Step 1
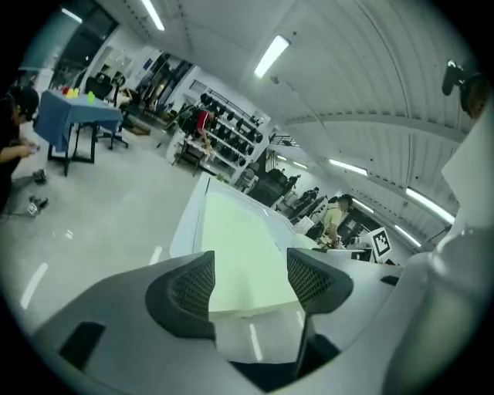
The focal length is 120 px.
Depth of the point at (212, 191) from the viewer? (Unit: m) About 0.53 meters
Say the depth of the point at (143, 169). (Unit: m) About 1.54 meters
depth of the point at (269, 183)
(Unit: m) About 1.86 meters
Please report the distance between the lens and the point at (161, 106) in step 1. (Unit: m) About 2.83 meters
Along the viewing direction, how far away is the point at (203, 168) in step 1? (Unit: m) About 3.18 meters
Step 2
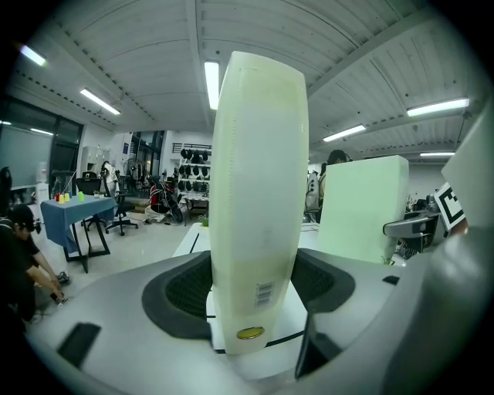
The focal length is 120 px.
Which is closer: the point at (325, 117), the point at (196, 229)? The point at (196, 229)
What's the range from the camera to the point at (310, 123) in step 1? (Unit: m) About 2.50 meters
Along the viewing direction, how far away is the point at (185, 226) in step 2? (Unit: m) About 2.32 meters
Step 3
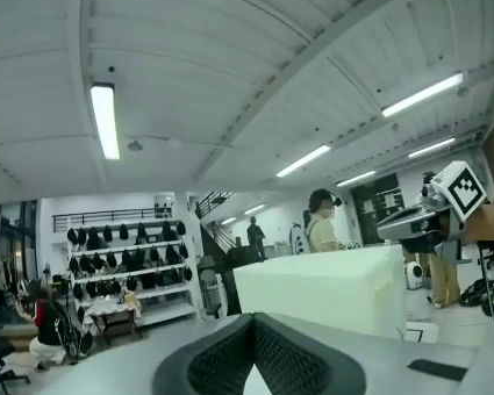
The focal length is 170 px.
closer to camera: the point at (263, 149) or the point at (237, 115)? The point at (237, 115)
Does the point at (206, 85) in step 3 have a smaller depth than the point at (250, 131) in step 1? Yes
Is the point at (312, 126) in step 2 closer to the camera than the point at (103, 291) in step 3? No
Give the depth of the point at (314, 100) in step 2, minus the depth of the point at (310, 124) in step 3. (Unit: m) -1.02 meters
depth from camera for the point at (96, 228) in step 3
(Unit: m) About 2.22 meters
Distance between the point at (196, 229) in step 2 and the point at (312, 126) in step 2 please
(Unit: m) About 3.86 meters
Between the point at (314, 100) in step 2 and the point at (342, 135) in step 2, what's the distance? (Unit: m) About 1.16 meters
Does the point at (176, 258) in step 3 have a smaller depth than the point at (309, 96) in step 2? No
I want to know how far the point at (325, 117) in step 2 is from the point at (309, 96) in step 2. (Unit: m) About 1.10 meters
